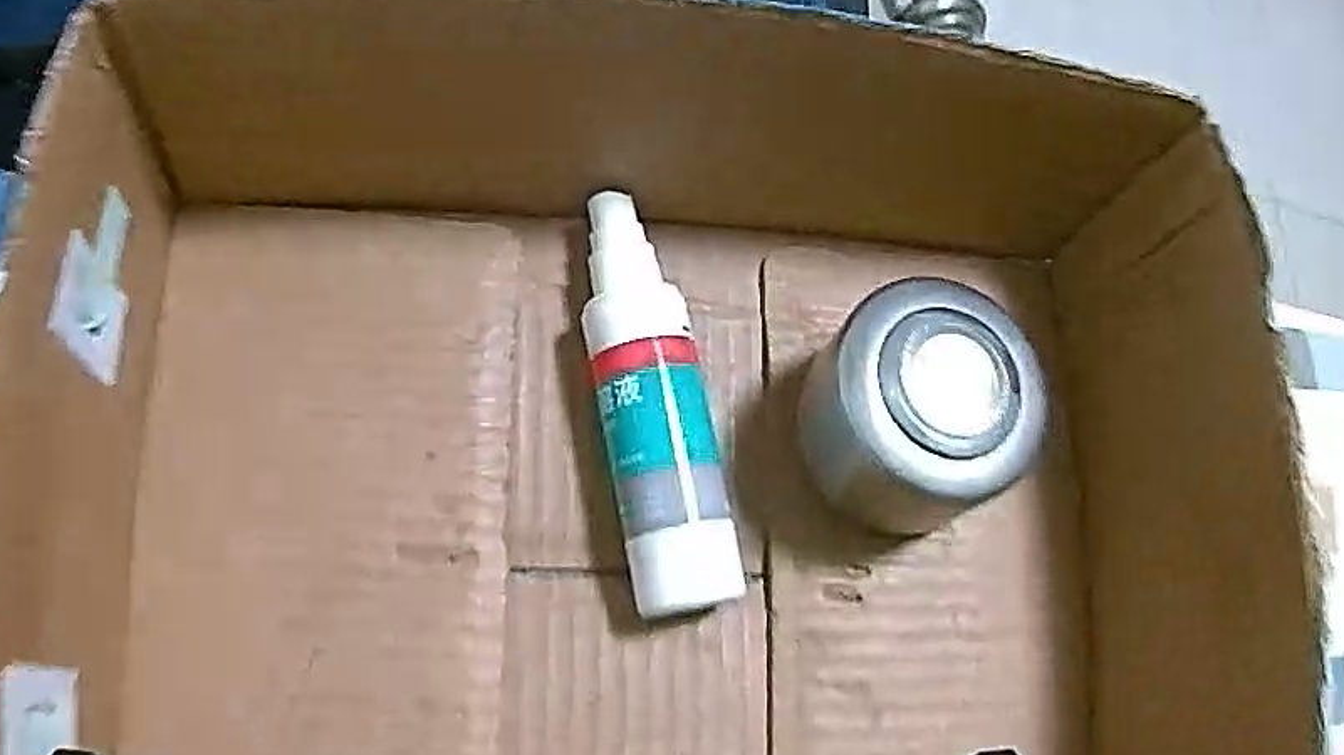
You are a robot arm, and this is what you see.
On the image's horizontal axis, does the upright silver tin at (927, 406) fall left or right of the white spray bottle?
Right.
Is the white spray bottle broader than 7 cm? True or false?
False.
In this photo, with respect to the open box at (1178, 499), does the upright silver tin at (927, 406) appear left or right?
Left.
